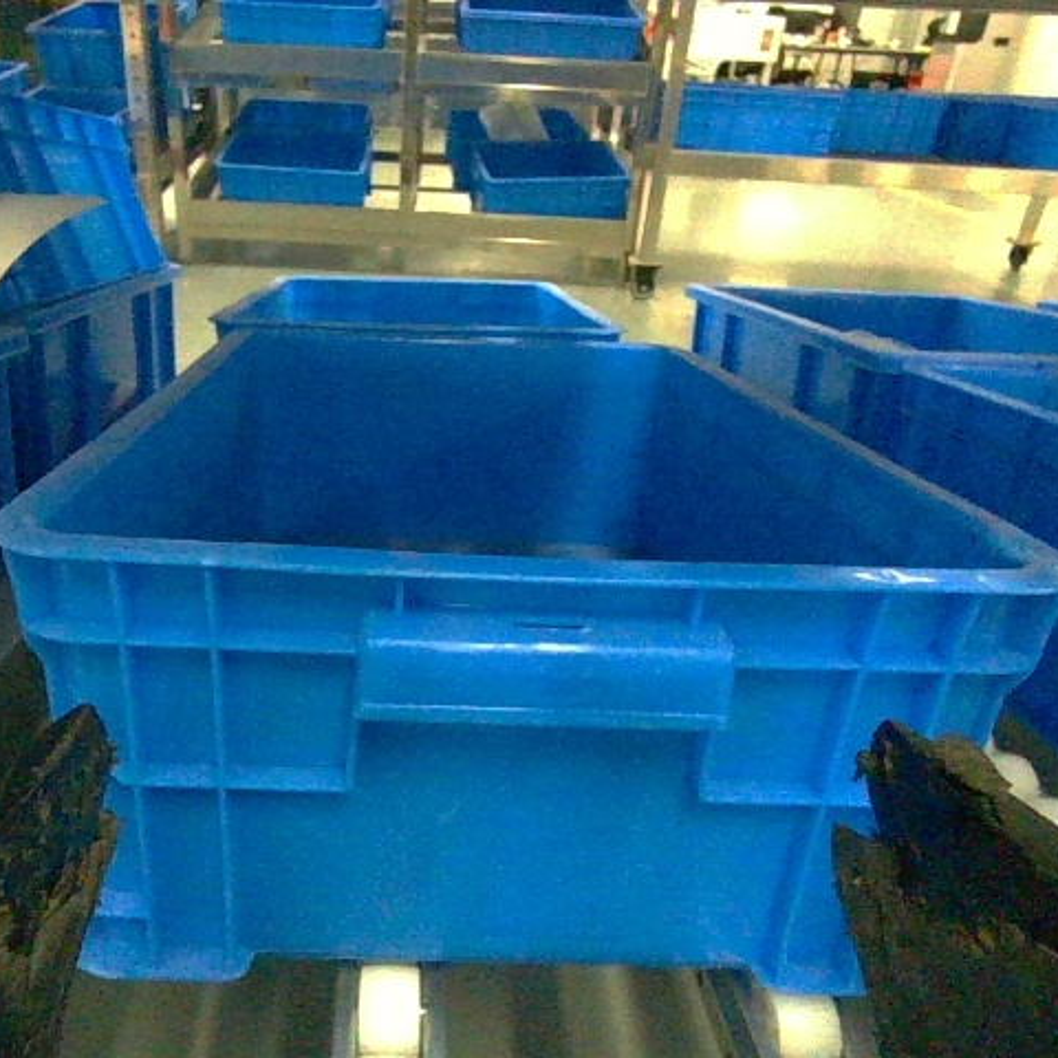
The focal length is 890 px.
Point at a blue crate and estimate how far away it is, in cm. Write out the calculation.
Position in the image: (439, 605)
Endpoints: (36, 650), (1025, 670)
Size in the image = sqrt((1025 - 36)^2 + (670 - 650)^2) = 989 px
Real size: about 28.7 cm
Depth = focal length * real size / size in the image = 890 * 28.7 / 989 = 25.8 cm
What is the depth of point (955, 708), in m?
0.266
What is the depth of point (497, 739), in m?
0.263
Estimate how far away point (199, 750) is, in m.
0.263
